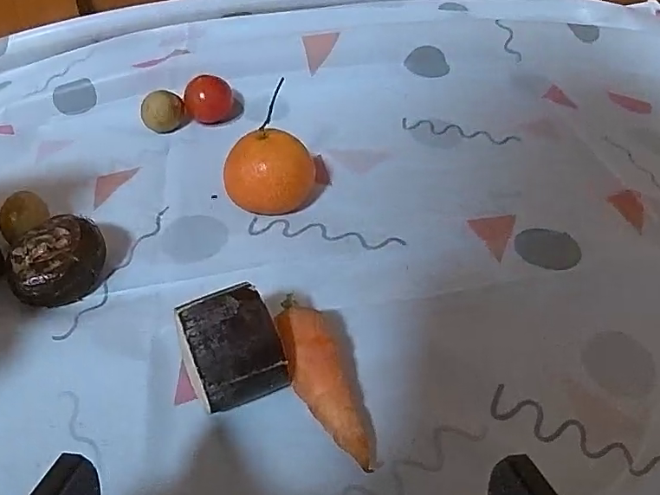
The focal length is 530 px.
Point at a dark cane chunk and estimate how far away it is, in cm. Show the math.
Pixel: (236, 348)
Endpoints: (211, 293), (252, 402)
Size in pixels = sqrt((252 - 211)**2 + (402 - 293)**2) = 116 px
True size ~ 3.6 cm
Depth = focal length * true size / size in pixels = 530 * 3.6 / 116 = 16.4 cm
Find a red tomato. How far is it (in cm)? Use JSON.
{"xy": [210, 99], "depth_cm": 28.9}
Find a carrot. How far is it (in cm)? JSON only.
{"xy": [326, 382], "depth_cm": 16.3}
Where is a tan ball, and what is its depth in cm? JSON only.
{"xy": [164, 110], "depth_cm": 28.6}
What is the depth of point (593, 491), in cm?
14.0
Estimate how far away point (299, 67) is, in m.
0.319
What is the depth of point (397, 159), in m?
0.265
